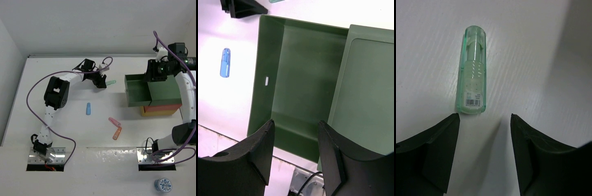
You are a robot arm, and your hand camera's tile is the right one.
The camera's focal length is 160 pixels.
For the mint green marker @ [473, 75], what's the left/right correction for the gripper?
left by 0.009 metres
Would the hand remain short of the mint green marker @ [473, 75] following a 0.02 metres forward move along its axis?
(a) Yes
(b) No
a
